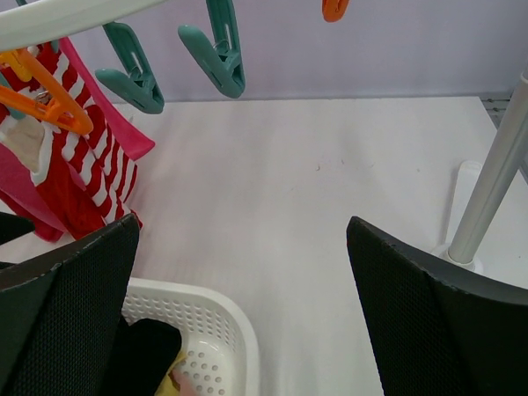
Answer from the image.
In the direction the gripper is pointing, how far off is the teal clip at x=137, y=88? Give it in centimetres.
8.2 cm
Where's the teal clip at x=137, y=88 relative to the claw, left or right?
left
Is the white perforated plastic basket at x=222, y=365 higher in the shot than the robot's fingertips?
no
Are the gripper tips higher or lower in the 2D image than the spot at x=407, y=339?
higher
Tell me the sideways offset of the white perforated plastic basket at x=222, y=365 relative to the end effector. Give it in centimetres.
2.4 cm to the left
